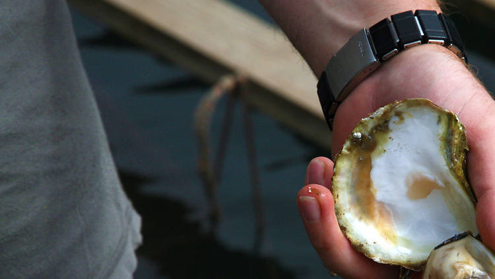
The real width of the open oyster located at (x=404, y=182) is roughly 8.6 cm.
The actual length of the wristwatch located at (x=382, y=51) is close to 7.8 cm.
